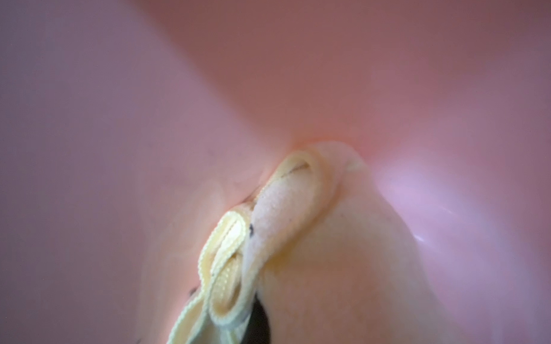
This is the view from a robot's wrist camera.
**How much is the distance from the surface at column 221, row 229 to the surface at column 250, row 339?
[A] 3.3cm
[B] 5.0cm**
B

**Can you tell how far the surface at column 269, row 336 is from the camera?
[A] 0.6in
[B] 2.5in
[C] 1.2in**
B

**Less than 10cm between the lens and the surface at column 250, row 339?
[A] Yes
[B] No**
A

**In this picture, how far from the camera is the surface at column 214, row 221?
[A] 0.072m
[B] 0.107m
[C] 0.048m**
B

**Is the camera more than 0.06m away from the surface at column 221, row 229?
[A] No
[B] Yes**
B

